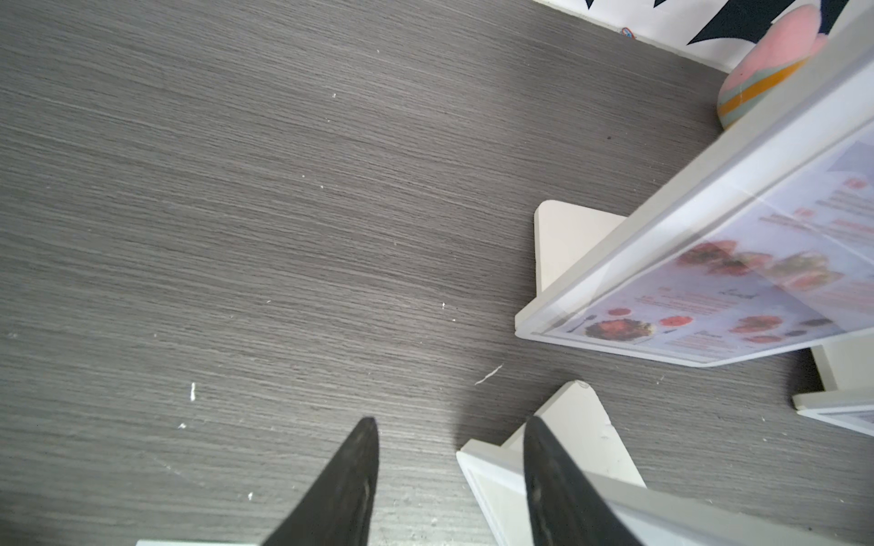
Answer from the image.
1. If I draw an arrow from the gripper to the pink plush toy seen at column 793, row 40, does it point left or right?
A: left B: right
B
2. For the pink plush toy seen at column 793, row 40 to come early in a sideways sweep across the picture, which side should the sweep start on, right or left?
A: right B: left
A
